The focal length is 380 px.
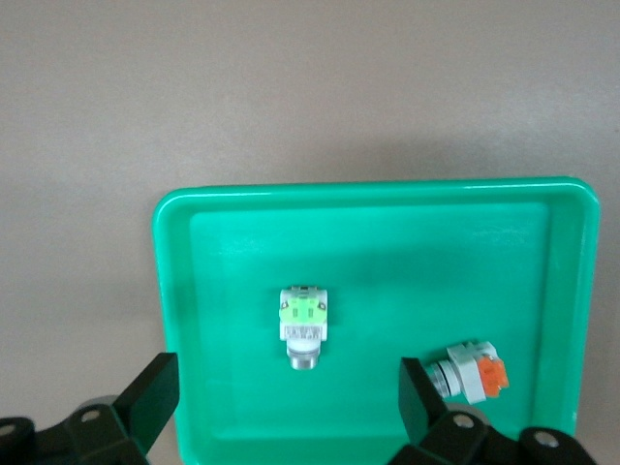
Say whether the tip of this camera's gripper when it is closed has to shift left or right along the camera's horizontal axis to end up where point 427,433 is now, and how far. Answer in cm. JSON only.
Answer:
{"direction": "right", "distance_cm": 4.2}

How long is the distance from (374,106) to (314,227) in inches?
4.14

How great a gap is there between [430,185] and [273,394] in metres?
0.226

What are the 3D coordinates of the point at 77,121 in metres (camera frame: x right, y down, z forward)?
(-0.183, -0.089, 0.289)

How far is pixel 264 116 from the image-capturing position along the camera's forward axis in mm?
289

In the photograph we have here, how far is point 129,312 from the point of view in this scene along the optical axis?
1.051 ft

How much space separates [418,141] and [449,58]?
0.065 m

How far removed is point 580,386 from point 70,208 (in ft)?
1.541

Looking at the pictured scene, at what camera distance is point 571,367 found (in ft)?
1.002

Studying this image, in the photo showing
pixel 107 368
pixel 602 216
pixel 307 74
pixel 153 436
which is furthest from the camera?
pixel 107 368

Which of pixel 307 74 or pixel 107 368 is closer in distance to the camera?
pixel 307 74

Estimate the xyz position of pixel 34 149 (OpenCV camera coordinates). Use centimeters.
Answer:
(-21.9, -6.8, 29.3)

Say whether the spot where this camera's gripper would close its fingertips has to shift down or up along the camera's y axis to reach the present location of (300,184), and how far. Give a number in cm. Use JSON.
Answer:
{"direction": "up", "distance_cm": 10.1}

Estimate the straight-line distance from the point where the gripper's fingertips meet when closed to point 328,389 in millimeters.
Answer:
189

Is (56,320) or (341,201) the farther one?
(56,320)

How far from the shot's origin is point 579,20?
0.910 feet

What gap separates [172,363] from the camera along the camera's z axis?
14.5cm

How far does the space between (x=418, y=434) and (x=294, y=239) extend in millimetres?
204

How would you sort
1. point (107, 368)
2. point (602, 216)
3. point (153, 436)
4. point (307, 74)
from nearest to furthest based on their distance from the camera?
1. point (153, 436)
2. point (307, 74)
3. point (602, 216)
4. point (107, 368)

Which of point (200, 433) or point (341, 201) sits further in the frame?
point (200, 433)

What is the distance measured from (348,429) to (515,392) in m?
0.156

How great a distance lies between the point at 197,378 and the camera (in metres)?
0.326

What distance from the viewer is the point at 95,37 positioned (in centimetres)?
27.7

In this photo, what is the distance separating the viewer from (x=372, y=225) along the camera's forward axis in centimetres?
30.6

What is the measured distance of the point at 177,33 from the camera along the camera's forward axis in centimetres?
27.7

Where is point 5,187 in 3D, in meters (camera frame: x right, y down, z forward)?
(-0.247, -0.039, 0.298)

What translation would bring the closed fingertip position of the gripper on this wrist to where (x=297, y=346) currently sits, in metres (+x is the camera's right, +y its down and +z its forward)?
(-0.002, 0.024, 0.131)
